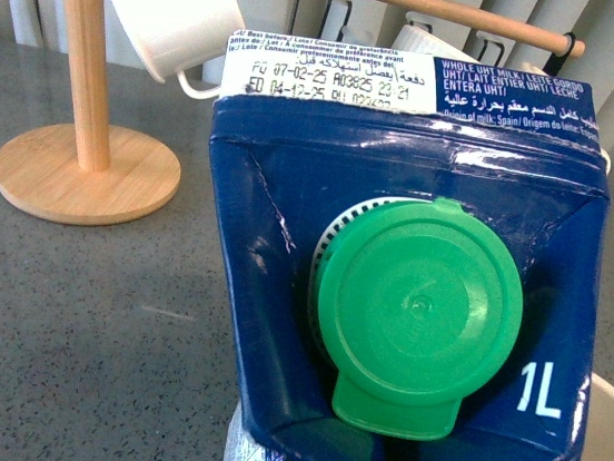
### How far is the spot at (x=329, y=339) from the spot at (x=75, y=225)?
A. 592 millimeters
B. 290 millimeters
B

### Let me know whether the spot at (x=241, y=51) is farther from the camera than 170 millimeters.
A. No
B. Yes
A

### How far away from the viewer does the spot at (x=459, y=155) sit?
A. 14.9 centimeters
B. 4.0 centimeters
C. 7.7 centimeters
C

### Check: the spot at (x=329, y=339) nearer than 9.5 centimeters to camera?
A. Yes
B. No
A

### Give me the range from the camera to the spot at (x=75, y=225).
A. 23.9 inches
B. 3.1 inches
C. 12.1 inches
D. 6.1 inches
C

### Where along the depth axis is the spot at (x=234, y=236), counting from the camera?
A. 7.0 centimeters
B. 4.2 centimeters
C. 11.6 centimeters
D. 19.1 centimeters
A

